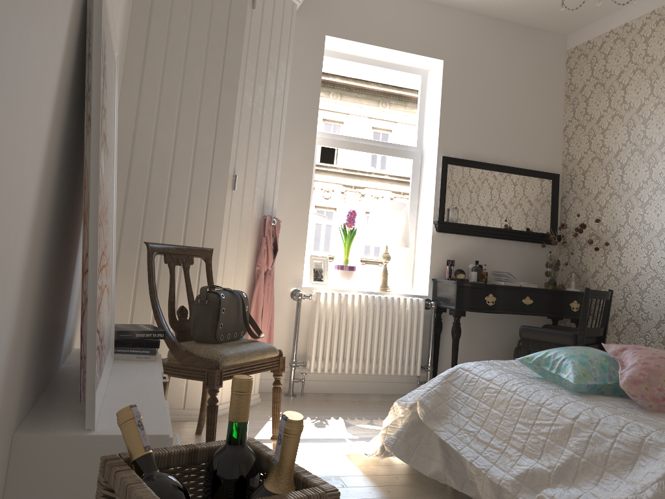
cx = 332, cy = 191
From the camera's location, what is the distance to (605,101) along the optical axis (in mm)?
4266

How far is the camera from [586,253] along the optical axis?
4261 millimetres

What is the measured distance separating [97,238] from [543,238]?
3.83 metres

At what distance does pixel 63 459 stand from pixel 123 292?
1.74 m

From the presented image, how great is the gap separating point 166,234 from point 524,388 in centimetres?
190

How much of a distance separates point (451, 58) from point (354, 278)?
1.83 metres

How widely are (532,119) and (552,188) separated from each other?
573 millimetres

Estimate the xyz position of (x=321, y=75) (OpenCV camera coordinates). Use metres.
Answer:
(-0.08, -0.82, 4.06)

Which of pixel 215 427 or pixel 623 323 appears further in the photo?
pixel 623 323

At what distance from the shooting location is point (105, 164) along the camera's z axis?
1.70 m

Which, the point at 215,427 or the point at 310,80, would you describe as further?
the point at 310,80

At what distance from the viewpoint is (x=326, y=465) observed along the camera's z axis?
2485 millimetres

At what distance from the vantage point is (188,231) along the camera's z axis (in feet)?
10.0

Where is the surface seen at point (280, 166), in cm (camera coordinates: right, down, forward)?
(-33, -16, 361)

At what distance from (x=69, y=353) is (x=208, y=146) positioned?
4.35ft

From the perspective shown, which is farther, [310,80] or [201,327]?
[310,80]

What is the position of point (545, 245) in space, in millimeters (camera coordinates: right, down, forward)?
(1684, 422, 4522)

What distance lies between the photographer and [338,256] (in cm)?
425

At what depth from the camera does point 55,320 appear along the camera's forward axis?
1670 mm

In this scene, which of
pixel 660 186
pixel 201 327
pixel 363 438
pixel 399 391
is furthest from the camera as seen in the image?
pixel 399 391

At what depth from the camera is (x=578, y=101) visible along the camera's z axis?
4.54 m

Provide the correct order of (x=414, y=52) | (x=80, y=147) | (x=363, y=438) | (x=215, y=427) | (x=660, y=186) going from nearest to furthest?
(x=80, y=147) → (x=215, y=427) → (x=363, y=438) → (x=660, y=186) → (x=414, y=52)

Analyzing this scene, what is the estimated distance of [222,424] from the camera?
2945mm
